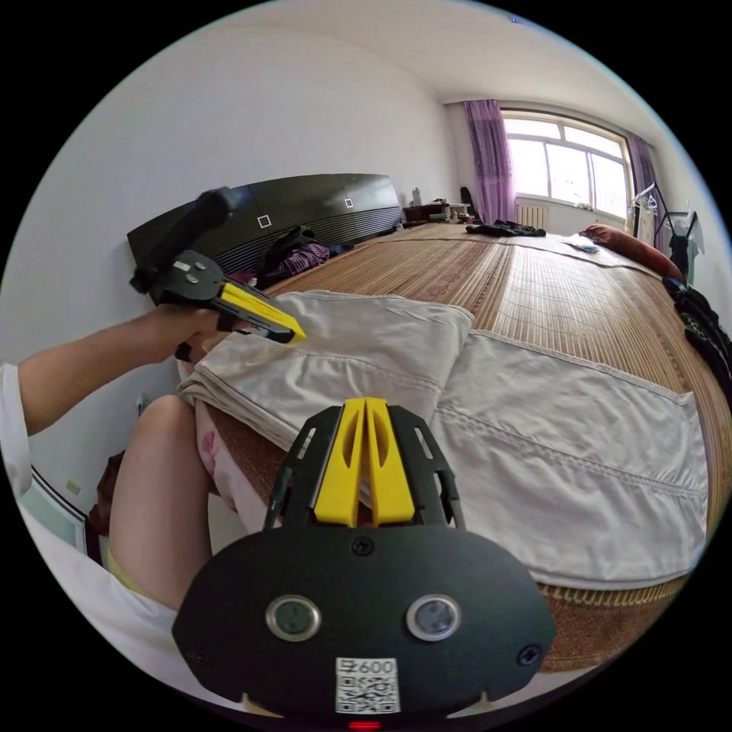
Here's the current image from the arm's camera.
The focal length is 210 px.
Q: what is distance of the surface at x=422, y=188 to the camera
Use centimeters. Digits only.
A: 204
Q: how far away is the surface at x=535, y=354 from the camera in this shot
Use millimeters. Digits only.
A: 242
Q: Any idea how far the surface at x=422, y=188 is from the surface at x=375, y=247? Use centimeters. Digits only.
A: 210
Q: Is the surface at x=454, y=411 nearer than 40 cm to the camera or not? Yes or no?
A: Yes
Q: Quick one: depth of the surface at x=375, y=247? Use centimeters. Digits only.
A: 98
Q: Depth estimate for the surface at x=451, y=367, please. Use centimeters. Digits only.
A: 24
